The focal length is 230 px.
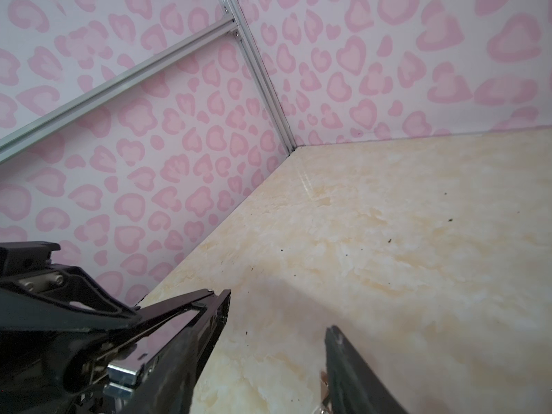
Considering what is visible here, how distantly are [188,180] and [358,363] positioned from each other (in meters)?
0.665

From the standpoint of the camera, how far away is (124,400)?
4.42 inches

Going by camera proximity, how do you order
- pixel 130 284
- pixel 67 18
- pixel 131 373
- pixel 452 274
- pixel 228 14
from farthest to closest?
pixel 228 14 > pixel 130 284 > pixel 67 18 > pixel 452 274 > pixel 131 373

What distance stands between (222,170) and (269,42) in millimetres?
373

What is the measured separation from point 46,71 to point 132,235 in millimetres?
375

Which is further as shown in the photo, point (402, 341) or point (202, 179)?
point (202, 179)

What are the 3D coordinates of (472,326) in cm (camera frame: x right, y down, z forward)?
(19.5, 11.2, 24.7)

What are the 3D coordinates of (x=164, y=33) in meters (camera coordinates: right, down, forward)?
(-0.287, -0.415, 0.573)

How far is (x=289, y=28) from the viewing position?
0.601m

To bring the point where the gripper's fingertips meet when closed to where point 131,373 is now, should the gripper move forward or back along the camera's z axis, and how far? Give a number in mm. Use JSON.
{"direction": "forward", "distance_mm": 21}

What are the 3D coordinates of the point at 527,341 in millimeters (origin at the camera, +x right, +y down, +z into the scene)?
(223, 112, 223)

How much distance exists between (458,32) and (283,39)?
1.272 feet

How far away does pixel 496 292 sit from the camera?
260 mm

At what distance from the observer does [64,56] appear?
1.513 feet

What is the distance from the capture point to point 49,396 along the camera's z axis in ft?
0.392

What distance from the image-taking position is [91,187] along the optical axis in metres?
0.520

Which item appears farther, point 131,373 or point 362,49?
point 362,49

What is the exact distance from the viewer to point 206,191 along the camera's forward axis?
2.301 feet

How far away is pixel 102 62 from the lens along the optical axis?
50.3cm

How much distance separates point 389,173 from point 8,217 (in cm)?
78.3

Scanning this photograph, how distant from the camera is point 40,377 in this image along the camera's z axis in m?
0.126

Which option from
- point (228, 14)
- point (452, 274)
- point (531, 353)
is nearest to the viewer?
point (531, 353)

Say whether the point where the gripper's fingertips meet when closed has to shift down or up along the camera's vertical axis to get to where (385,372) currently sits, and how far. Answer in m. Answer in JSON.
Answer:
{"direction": "down", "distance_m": 0.109}

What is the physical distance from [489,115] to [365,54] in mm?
260

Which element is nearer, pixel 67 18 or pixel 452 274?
pixel 452 274

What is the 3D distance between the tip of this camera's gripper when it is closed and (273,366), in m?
0.247

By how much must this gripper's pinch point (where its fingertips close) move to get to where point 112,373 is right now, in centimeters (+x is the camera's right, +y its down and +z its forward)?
(-8.0, 3.3, 2.4)
